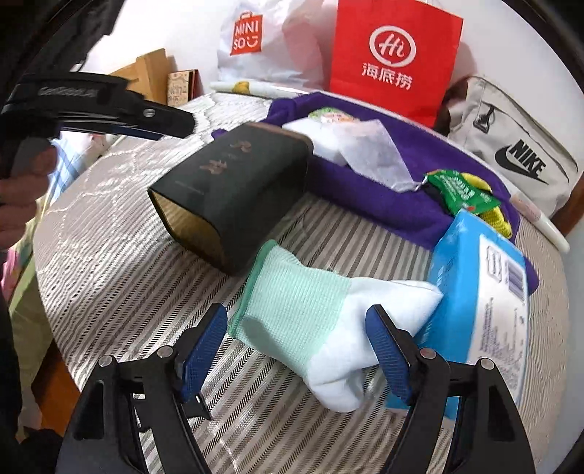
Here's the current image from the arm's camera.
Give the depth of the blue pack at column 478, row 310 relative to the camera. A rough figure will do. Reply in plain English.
Its depth is about 10cm.

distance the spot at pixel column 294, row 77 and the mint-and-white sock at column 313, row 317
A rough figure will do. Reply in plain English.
The distance is about 44cm.

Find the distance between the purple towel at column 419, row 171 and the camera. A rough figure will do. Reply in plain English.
About 26cm.

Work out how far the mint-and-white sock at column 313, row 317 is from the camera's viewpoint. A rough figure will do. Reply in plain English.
Approximately 12cm.

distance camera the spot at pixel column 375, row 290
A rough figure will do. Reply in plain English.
I'd estimate 12cm.

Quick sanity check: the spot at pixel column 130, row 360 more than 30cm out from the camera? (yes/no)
no

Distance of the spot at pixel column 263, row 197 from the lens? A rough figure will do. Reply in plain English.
Roughly 15cm.

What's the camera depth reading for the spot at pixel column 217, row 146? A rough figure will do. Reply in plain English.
Roughly 16cm from the viewpoint.

